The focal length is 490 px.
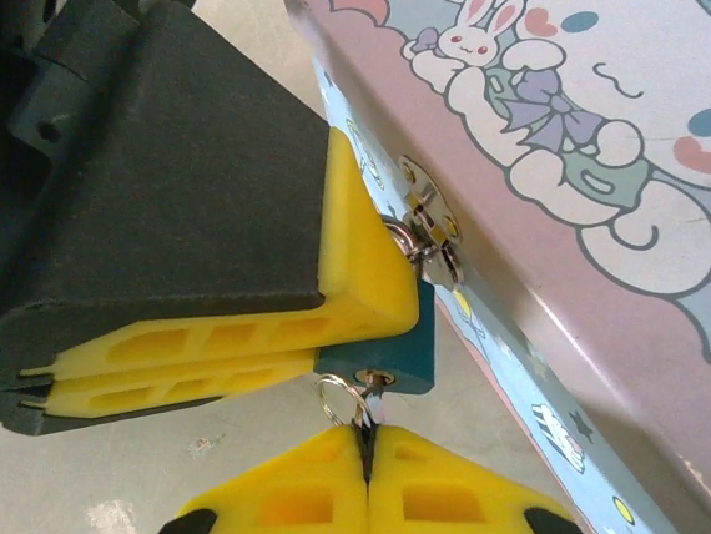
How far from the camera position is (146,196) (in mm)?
60

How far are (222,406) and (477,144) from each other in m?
0.11

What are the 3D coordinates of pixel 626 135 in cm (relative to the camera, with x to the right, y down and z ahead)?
(4.7, -2.3, 8.5)

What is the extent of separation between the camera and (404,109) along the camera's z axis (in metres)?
0.10

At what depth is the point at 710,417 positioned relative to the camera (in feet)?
0.21

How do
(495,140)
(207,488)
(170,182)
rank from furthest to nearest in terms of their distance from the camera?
1. (207,488)
2. (495,140)
3. (170,182)

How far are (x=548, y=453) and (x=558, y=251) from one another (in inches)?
2.76

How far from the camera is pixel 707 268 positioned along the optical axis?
7.4cm

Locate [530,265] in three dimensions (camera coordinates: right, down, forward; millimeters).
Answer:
(28, 0, 78)

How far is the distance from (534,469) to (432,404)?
0.03 m

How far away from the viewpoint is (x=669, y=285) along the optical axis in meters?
0.07

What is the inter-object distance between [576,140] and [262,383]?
7.6cm

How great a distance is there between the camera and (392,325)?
0.286 feet

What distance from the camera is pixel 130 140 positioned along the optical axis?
6.2cm

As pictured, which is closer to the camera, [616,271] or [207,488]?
[616,271]

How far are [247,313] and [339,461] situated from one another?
29mm

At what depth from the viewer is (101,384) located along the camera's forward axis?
0.07 m

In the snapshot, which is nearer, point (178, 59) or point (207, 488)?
point (178, 59)

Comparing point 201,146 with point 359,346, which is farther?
point 359,346

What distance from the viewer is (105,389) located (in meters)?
0.07

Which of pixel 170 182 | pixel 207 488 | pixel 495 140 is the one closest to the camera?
pixel 170 182

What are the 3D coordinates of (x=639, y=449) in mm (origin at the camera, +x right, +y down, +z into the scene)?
(41, 27, 70)

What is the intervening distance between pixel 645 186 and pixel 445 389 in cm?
8.4
